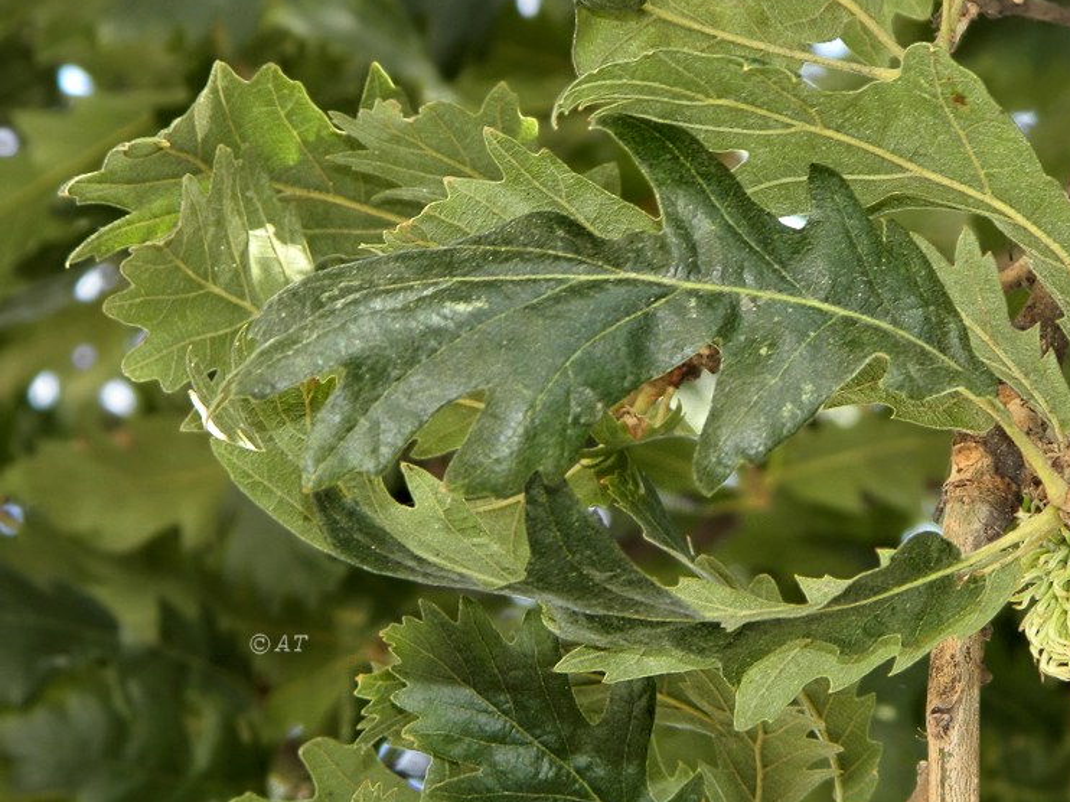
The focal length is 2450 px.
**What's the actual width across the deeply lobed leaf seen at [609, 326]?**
Close to 4.6 cm.

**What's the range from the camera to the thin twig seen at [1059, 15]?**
Looks like 34.5 cm.

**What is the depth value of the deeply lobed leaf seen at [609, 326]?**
I'd say 29.6 cm.

